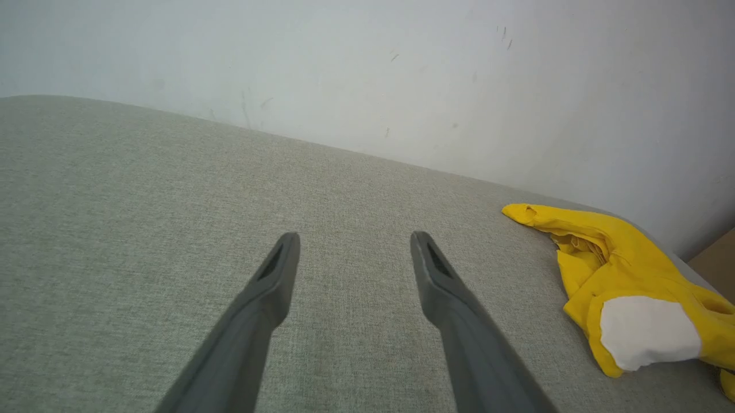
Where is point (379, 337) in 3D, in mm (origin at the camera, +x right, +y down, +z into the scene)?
(9, 87, 181)

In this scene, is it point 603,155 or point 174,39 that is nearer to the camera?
point 174,39

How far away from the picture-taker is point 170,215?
214mm

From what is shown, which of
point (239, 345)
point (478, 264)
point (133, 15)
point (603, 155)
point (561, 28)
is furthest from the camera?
point (603, 155)

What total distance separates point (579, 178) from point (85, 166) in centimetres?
84.1

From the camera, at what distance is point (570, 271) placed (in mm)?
265

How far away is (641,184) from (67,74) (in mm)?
1209

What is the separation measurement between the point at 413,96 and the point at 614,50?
0.366 metres

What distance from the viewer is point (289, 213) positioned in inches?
9.82

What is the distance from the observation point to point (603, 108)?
0.546 meters

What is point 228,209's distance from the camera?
23.4 cm

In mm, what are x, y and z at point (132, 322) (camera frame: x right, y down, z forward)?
(-126, 67, 151)

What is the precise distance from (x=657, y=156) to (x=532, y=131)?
33.9cm

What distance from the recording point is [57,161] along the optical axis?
23.4cm

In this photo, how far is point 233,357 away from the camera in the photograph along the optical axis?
0.200 ft

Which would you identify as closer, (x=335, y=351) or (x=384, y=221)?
(x=335, y=351)

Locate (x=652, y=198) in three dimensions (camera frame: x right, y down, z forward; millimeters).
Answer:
(731, -6, 692)

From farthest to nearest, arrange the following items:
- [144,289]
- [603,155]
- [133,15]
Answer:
[603,155], [133,15], [144,289]

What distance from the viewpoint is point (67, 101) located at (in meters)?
0.333

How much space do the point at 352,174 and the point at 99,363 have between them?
0.867 ft

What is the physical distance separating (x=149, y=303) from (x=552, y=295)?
31.2 cm

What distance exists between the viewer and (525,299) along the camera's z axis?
0.795 feet
